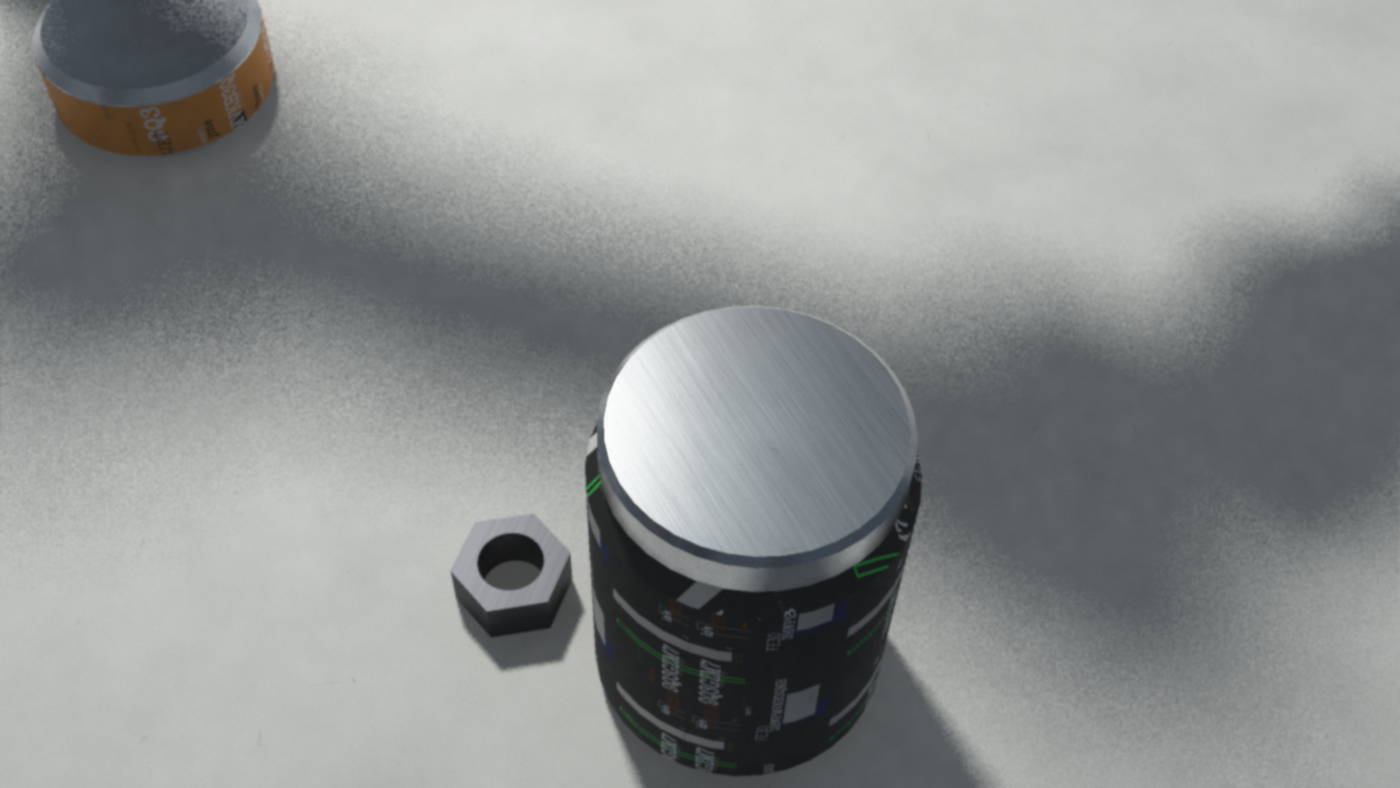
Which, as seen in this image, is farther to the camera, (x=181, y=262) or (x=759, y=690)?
(x=181, y=262)

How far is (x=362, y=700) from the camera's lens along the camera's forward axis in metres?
0.487

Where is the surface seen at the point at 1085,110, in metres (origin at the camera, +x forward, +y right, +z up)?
(0.648, 0.154, 0.113)

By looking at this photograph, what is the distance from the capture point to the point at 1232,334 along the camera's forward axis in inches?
22.86

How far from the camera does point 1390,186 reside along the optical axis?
24.68 inches

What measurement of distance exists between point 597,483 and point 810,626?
6.5 centimetres

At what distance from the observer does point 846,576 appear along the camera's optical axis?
39.8cm

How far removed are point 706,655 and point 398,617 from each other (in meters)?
0.132

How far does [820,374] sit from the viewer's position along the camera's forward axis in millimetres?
414

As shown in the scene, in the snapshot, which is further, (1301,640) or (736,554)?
(1301,640)

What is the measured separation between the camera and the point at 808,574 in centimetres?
38.7

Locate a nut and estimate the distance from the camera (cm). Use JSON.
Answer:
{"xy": [508, 547], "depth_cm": 51.0}

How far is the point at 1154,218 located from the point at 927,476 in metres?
0.153

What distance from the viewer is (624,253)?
0.597 metres

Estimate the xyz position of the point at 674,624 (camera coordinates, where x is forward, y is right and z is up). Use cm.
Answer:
(40.7, -0.6, -5.8)

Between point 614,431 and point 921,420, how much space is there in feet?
0.594

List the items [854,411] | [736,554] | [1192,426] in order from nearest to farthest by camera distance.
[736,554]
[854,411]
[1192,426]

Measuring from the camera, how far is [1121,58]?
66.7cm

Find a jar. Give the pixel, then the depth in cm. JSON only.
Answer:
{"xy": [748, 535], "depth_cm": 38.5}
